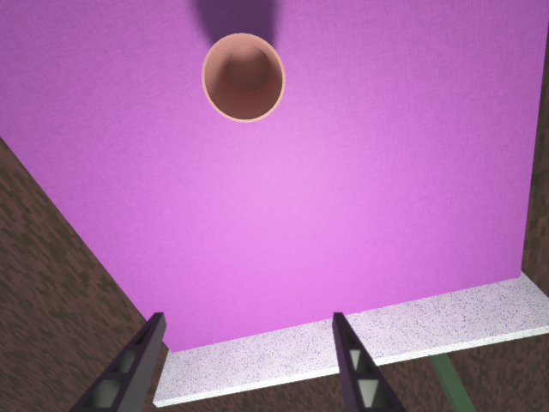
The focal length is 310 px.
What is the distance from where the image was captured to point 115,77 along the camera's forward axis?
1.384 ft

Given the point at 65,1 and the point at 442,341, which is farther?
the point at 442,341

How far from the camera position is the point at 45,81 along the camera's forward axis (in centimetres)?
42.4

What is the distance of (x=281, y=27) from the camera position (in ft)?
1.290

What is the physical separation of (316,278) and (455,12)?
46.4 centimetres

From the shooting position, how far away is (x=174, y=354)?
72.4 centimetres

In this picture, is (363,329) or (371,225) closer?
(371,225)

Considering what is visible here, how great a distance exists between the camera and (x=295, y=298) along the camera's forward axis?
0.640m

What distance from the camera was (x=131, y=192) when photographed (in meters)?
0.512

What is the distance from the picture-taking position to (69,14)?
0.384m

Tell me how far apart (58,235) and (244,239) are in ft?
5.032

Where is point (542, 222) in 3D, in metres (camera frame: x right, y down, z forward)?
(1.398, 0.087, 1.634)

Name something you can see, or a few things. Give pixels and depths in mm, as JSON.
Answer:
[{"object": "cup", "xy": [243, 77], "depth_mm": 419}]

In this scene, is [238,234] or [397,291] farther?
[397,291]

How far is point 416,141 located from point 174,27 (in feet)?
1.213

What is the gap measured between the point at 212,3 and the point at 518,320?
693mm

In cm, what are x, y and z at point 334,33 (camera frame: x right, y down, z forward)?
(7.7, -21.9, 39.7)

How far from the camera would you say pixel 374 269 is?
602 millimetres
